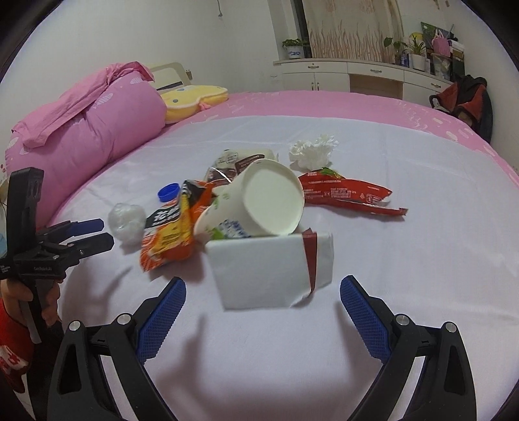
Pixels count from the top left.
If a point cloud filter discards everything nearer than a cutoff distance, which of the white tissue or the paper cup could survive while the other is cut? The white tissue
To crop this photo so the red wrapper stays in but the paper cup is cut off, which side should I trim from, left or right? Left
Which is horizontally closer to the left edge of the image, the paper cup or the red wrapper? The paper cup
